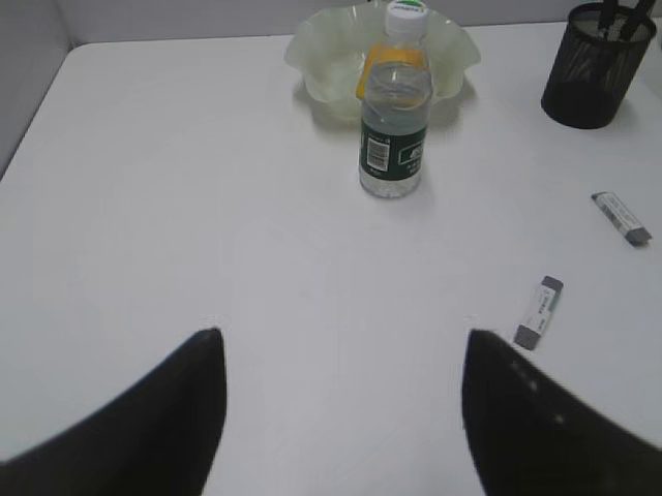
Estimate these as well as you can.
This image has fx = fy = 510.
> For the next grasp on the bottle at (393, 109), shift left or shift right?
Right, judging by the image.
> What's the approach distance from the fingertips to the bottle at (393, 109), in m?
It's 0.316 m.
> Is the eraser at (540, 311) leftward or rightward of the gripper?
For the eraser at (540, 311), it's right.
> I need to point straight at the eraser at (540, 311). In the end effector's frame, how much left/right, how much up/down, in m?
It's 0.154 m right and 0.120 m down.
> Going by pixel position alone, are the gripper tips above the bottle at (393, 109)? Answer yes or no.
No.
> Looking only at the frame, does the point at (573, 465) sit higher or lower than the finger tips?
The point at (573, 465) is lower in the frame.
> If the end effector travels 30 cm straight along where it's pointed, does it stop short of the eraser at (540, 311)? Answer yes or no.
No
